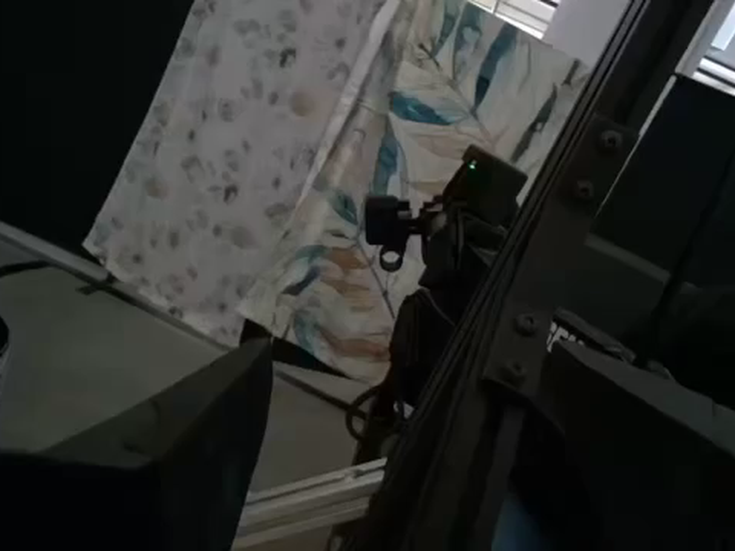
Assess if the spot at pixel (175, 184) is at a larger distance from the camera than the spot at pixel (668, 438).
yes
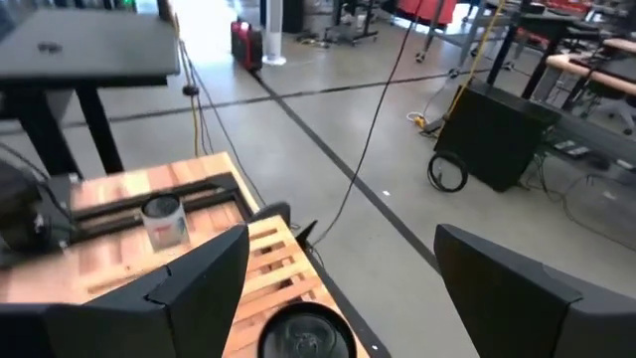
Assess if the spot at pixel (558, 248) is at a larger distance from the camera than the spot at pixel (207, 36).
no
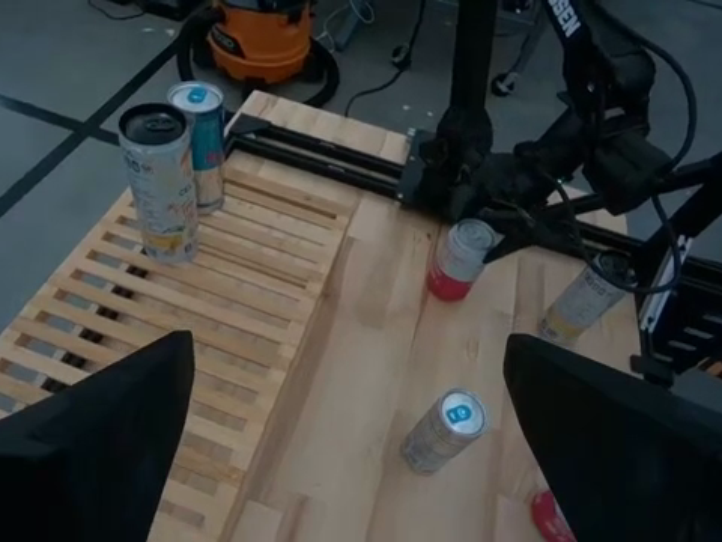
Assess if the spot at pixel (575, 56) is at a larger distance from the camera than the spot at pixel (78, 176).
no
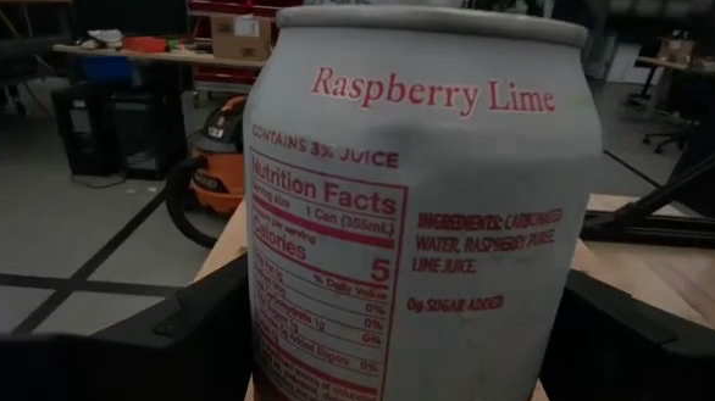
Assess if the spot at pixel (37, 161) is at a larger distance from the camera than the spot at pixel (131, 15).
no
